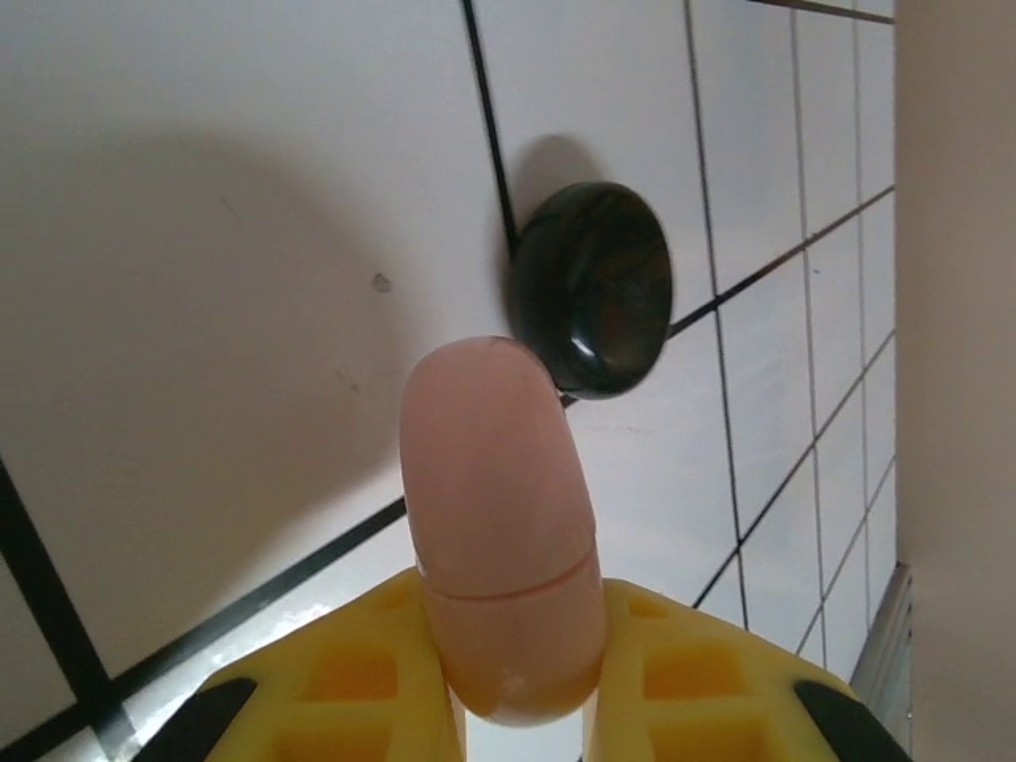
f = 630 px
Query: When the round black case seen at (591, 286) is the comparison point, does the pale pink oval charging case seen at (496, 508) sit closer to the camera or farther from it?
(a) closer
(b) farther
Result: a
Query: Is the width of the pale pink oval charging case seen at (496, 508) larger than 0.03 m?
(a) No
(b) Yes
Result: a
Query: The pale pink oval charging case seen at (496, 508) remains still. In the picture, must the round black case seen at (591, 286) travel down or up to get to it?
(a) up
(b) down
Result: b
